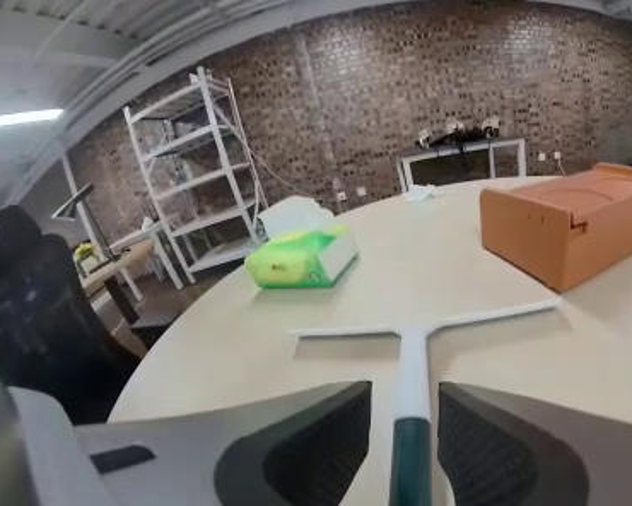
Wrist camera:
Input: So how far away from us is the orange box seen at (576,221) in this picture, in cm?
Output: 13.3 cm
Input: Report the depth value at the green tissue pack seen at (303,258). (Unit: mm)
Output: 334 mm
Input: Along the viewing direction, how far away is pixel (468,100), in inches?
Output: 86.5 in
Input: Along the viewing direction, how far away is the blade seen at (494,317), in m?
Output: 0.176 m
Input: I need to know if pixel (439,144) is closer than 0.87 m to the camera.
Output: no
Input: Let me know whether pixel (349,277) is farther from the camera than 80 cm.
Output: no
